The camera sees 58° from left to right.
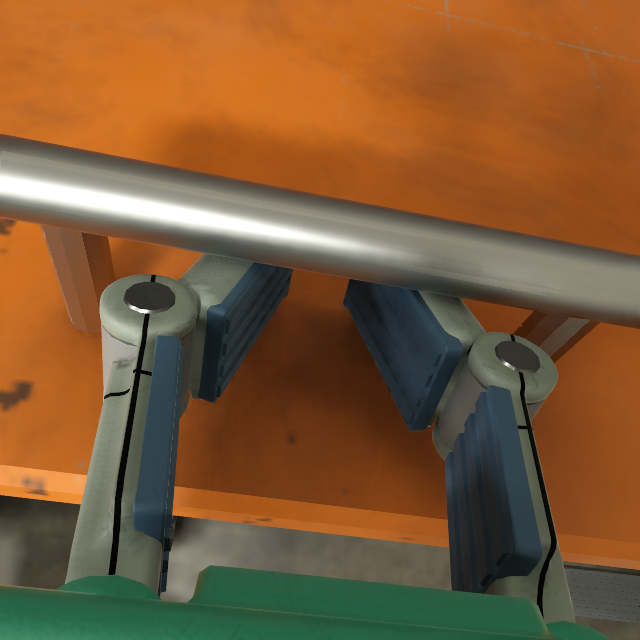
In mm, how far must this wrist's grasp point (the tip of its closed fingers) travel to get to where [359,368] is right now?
25

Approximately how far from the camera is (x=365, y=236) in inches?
3.90

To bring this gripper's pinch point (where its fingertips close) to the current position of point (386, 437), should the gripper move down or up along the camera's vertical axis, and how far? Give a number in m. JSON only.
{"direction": "down", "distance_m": 0.035}

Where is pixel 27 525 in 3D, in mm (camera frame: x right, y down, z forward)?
(-541, 380, 1064)

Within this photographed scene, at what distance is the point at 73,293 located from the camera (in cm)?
11.7

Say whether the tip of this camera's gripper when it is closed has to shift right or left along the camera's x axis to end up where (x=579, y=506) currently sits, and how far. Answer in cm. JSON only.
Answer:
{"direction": "right", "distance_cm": 5.8}

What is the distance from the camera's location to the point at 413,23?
22.7 cm

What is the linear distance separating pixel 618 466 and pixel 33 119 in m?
0.178

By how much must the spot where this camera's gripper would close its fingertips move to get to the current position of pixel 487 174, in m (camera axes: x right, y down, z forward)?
(0.053, -0.038, 0.059)

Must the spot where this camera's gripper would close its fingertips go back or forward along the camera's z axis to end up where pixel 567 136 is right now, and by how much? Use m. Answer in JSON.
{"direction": "forward", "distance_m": 0.079}

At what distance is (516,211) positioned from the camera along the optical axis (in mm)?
179

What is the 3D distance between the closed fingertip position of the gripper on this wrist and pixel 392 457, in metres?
0.042

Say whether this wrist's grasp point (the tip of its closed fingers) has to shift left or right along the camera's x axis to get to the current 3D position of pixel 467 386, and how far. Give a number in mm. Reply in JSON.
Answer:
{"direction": "right", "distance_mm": 24}

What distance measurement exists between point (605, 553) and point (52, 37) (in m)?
0.211

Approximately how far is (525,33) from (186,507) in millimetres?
230

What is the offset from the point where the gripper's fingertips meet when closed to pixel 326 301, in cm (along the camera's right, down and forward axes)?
(0.1, 0.4, 2.0)

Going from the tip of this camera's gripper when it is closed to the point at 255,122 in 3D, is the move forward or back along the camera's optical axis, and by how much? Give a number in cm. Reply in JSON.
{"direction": "forward", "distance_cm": 5.1}

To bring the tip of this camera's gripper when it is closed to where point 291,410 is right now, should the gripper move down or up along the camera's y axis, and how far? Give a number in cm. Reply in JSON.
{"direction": "down", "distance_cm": 2.9}

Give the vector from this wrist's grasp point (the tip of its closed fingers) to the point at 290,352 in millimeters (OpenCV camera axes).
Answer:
(-8, 17, 10)

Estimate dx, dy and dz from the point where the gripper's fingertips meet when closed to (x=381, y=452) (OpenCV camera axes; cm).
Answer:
(1.3, 3.8, 0.1)
